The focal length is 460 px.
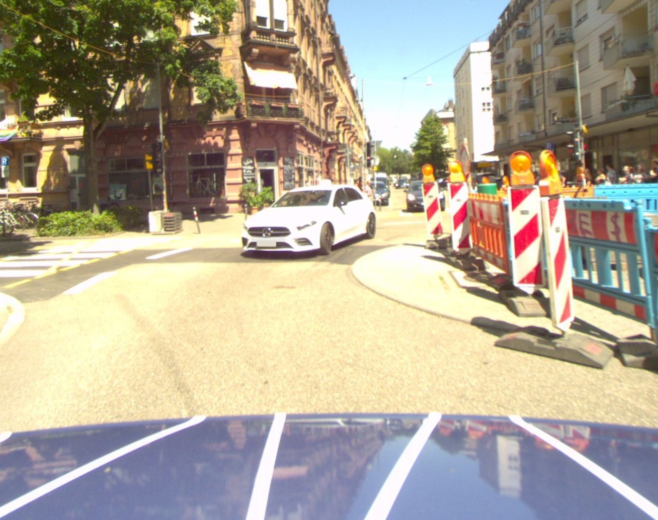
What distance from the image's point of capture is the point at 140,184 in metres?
21.9

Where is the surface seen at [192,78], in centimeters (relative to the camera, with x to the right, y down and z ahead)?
(-516, -675, 1590)

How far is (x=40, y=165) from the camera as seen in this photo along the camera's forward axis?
22.4m

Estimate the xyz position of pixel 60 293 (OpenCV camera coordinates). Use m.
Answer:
(-4.47, 0.56, 7.31)

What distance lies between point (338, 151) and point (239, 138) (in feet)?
76.9

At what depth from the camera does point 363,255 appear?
942 cm

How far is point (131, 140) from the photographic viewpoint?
2150 centimetres

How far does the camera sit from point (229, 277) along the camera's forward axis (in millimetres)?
8090

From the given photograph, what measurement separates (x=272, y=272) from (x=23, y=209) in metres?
17.3

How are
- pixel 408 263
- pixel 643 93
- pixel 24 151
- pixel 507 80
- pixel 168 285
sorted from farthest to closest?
pixel 507 80 > pixel 24 151 > pixel 643 93 > pixel 408 263 > pixel 168 285

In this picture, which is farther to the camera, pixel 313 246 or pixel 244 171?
pixel 244 171

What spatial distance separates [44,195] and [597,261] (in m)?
25.7

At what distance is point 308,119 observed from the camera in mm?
26411

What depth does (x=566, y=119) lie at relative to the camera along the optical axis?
92.0ft

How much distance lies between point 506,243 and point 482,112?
199 feet

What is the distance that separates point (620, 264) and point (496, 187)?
233 inches

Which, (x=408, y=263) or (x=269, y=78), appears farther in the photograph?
(x=269, y=78)

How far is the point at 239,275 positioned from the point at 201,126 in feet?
48.8

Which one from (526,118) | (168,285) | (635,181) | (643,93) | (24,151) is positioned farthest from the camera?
(526,118)

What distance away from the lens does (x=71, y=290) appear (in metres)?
7.49

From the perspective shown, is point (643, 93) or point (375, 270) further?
point (643, 93)

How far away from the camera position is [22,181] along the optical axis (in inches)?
899

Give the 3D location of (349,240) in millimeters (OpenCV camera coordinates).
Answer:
(401, -461, 10329)
